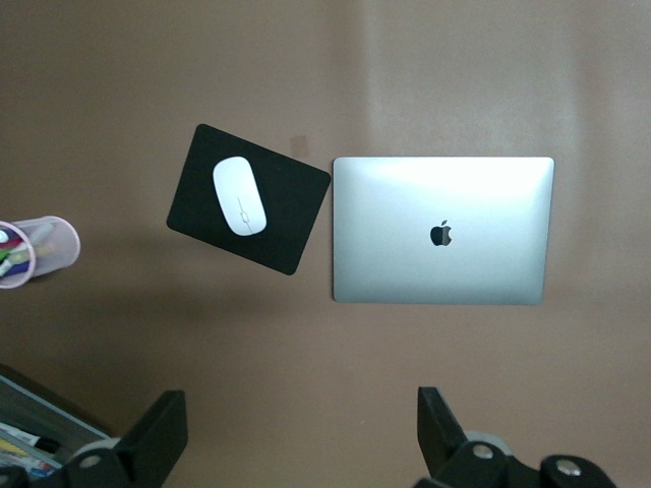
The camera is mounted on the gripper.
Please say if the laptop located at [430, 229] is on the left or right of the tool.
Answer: right
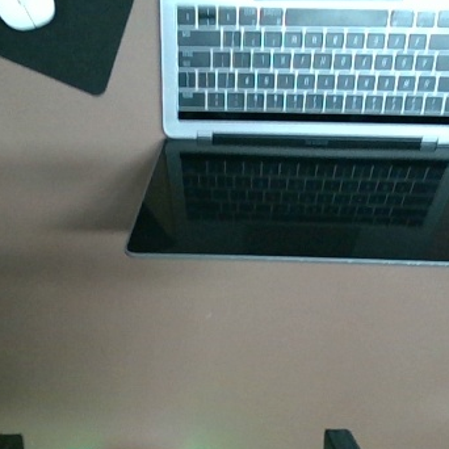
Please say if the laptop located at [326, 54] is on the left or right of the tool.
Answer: right
